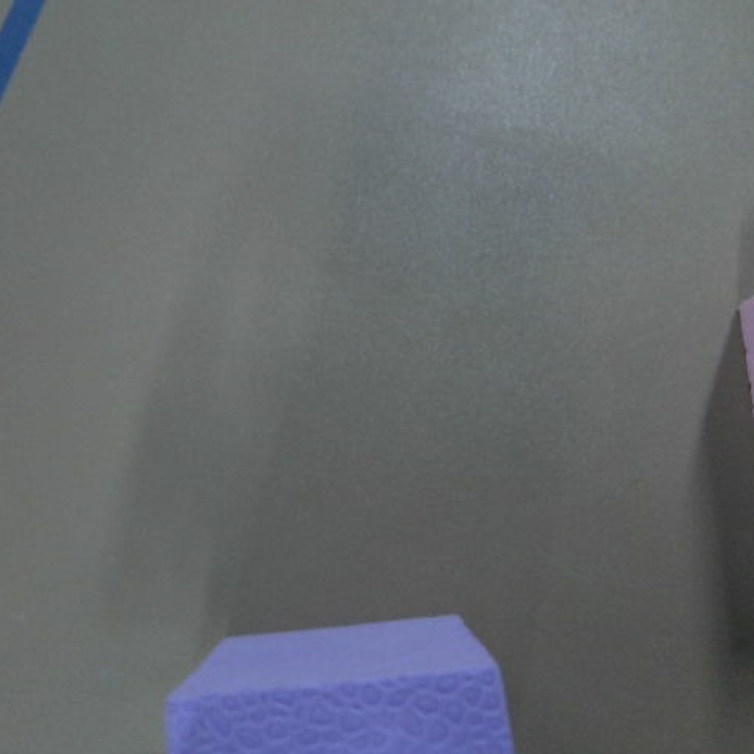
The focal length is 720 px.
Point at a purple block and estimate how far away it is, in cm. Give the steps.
Location: (399, 687)
Opposite edges: (181, 684), (501, 684)
Size in pixels = 501 - 181 = 320 px
Physical size ≈ 6.0 cm
Distance = focal length * physical size / size in pixels = 720 * 6.0 / 320 = 13.5 cm
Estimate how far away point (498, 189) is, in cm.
20.7
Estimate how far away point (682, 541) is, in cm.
18.8
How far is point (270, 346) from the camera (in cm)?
20.2
